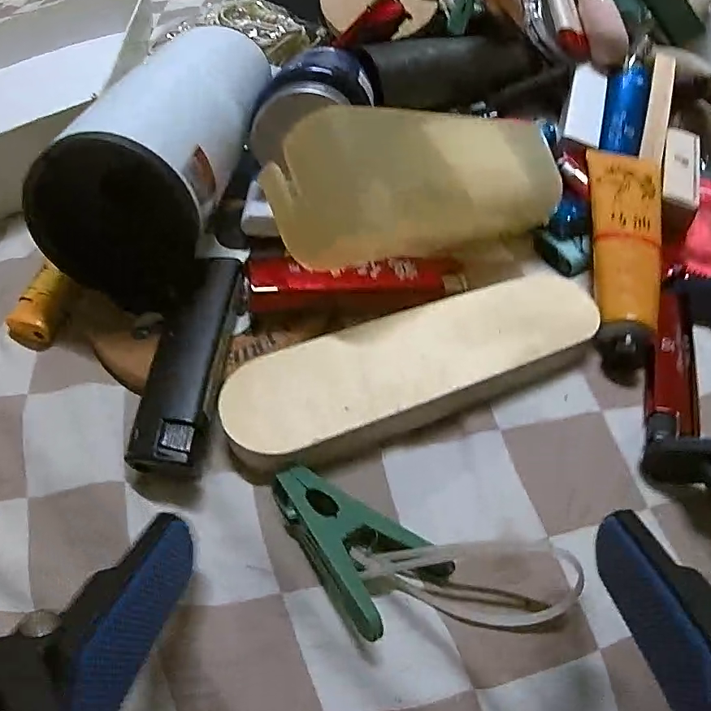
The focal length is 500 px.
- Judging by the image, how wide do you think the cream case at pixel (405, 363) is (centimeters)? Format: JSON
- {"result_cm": 3.5}
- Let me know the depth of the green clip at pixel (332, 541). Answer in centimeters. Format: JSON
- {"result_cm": 11.9}
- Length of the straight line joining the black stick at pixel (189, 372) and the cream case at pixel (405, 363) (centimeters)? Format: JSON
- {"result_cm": 6.3}
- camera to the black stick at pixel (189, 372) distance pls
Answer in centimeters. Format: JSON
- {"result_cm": 13.4}
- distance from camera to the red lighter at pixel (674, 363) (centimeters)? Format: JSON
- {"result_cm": 15.6}
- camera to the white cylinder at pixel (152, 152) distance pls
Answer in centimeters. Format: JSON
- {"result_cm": 13.3}
